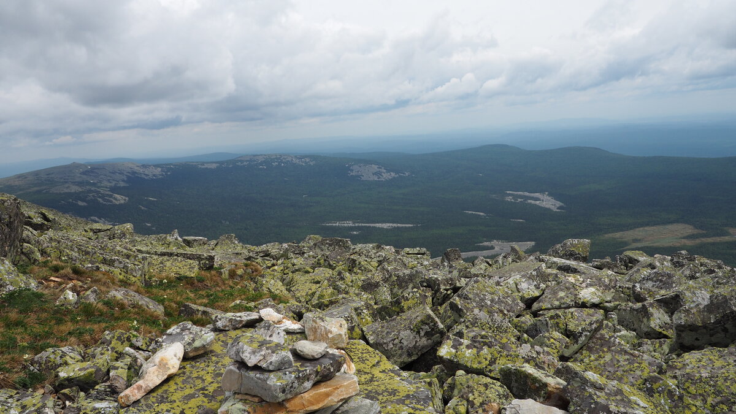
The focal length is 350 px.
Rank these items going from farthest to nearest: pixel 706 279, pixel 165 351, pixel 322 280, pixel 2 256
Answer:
pixel 322 280, pixel 2 256, pixel 706 279, pixel 165 351

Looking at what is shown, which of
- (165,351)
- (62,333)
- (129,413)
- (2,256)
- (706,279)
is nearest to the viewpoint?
(129,413)

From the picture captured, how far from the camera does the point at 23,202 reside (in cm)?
5275

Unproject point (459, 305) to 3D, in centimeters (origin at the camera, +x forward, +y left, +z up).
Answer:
(1684, -443, -477)

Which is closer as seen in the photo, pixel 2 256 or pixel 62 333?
pixel 62 333

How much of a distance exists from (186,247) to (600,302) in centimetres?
4555

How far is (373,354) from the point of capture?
38.0ft

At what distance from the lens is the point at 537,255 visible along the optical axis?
1628 inches

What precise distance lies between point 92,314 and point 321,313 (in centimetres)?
1082

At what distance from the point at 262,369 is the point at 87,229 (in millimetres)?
49312

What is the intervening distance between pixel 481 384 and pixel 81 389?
39.9ft

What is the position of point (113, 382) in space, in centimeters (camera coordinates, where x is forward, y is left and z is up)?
(976, 716, -494)

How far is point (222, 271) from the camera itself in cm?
3269

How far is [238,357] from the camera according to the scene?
824cm

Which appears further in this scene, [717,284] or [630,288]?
[630,288]

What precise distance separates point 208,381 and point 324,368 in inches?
157

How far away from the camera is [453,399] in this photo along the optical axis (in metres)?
10.5

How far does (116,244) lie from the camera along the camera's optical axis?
106 ft

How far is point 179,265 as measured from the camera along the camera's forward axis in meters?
30.9

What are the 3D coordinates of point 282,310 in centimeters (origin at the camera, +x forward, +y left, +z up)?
(1844, 456, -552)

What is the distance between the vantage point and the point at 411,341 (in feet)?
46.9

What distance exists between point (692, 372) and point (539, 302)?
27.0 feet
